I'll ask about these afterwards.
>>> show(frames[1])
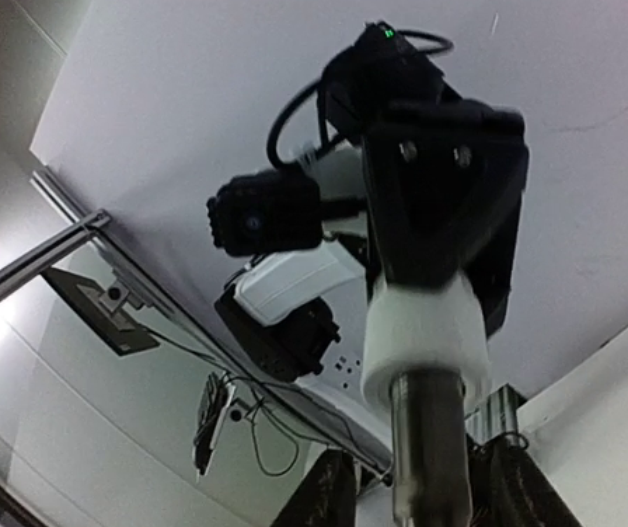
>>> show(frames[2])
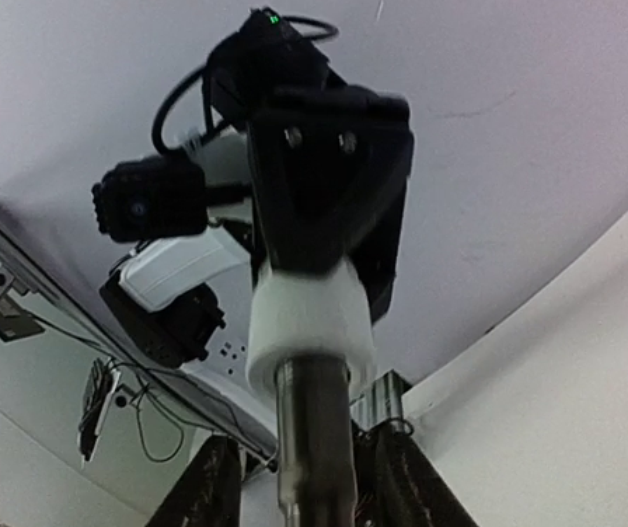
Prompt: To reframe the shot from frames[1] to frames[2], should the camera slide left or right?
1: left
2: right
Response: 2

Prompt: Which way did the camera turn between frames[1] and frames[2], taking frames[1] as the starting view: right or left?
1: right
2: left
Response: 1

